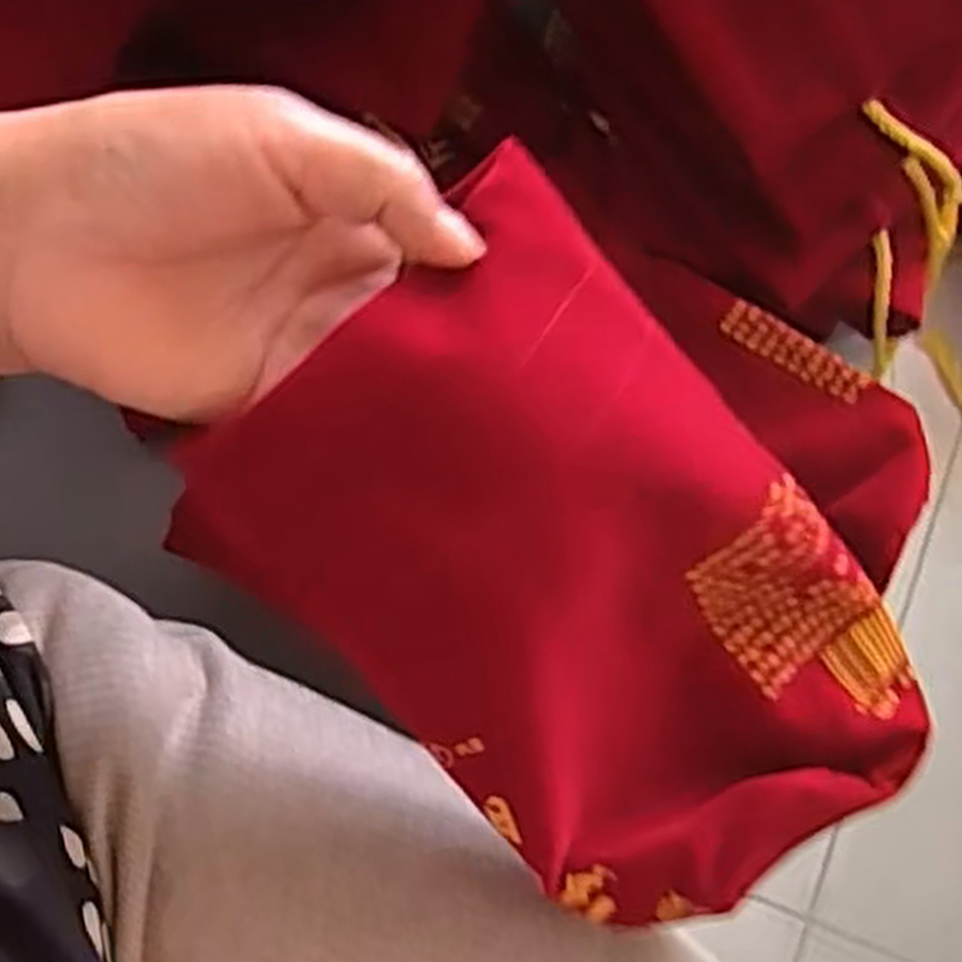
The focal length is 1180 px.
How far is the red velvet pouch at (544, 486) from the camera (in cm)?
31.4
